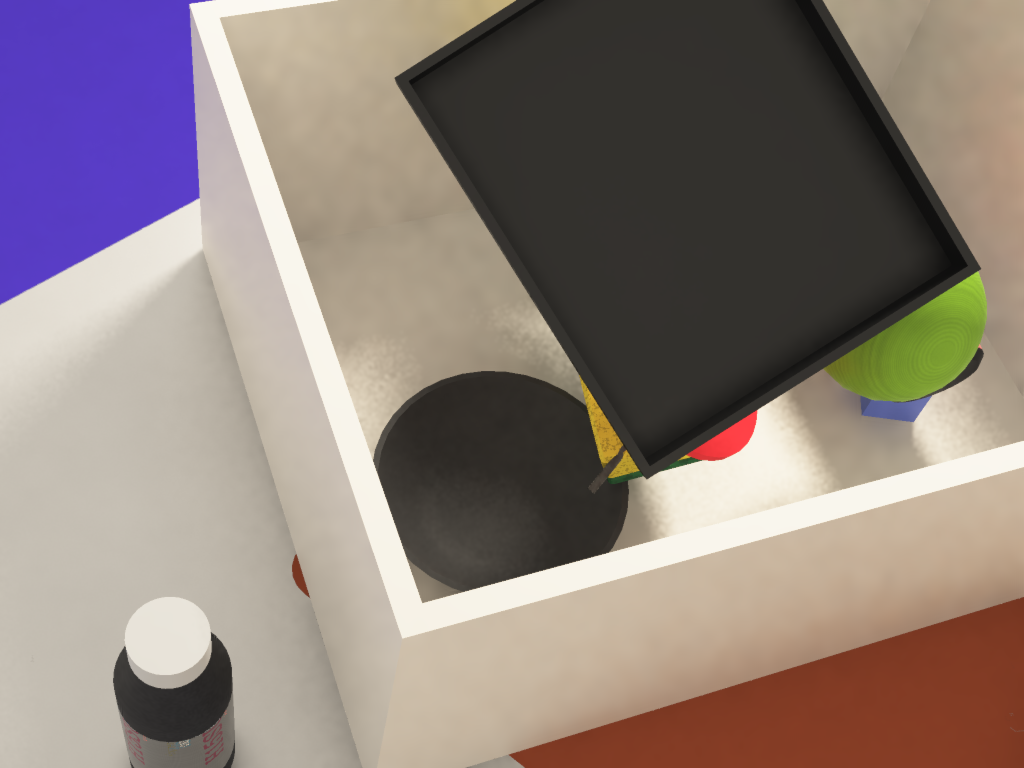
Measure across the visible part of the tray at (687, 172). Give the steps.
Real size ≈ 15.6 cm
Edges: (519, 279), (860, 64)
Size in pixels = √((860 − 519)² + (279 − 64)²) = 403 px
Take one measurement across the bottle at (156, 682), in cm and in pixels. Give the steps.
Real size ≈ 4.3 cm
Edges: (113, 682), (232, 682)
Size in pixels = 232 − 113 = 119 px
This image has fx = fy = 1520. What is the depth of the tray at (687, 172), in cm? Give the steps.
Distance from the camera = focal length × real size / size in pixels = 1520 × 15.6 / 403 = 58.8 cm
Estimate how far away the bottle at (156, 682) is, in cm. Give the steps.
Distance from the camera = focal length × real size / size in pixels = 1520 × 4.3 / 119 = 54.9 cm
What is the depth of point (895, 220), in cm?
61.3
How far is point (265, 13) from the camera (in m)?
0.649
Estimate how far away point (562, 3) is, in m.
0.599
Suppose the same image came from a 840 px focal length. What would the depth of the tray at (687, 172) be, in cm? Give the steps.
Distance from the camera = focal length × real size / size in pixels = 840 × 15.6 / 403 = 32.5 cm
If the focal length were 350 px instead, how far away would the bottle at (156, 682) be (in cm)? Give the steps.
Distance from the camera = focal length × real size / size in pixels = 350 × 4.3 / 119 = 12.6 cm
